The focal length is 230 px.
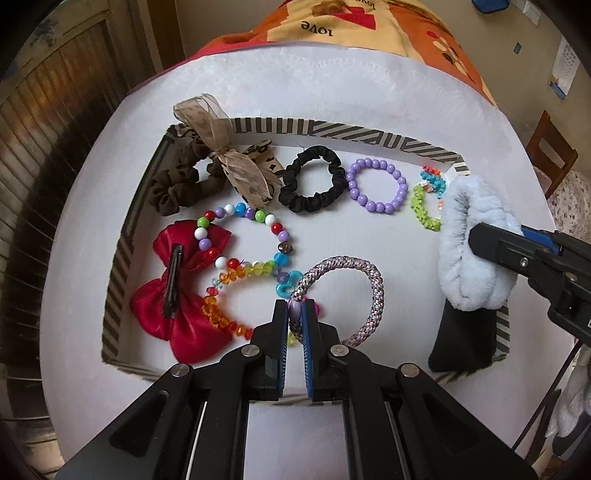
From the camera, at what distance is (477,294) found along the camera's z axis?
0.305 ft

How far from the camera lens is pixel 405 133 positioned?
0.789 ft

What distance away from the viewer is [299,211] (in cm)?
18.3

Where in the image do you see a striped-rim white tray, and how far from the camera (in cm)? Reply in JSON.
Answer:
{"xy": [118, 255], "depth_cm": 13.3}

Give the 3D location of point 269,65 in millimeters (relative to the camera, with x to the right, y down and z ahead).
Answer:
(-35, -243, 229)

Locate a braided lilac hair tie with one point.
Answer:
[364, 275]

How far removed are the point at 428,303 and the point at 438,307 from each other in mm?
12

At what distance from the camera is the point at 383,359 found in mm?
151

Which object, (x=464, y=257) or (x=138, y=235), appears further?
(x=138, y=235)

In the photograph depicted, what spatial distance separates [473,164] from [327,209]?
0.870ft

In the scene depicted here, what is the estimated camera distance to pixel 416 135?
0.242 metres

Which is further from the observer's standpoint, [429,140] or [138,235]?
[429,140]

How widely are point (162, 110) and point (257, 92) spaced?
0.132 meters

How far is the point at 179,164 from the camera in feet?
0.548

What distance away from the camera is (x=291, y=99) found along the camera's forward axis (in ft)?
0.756

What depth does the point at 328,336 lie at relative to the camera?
0.297 ft

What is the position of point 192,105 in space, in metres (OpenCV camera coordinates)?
(-0.082, -0.115, 0.142)

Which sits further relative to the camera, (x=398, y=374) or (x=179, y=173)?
(x=179, y=173)

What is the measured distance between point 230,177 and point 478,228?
7.03 inches
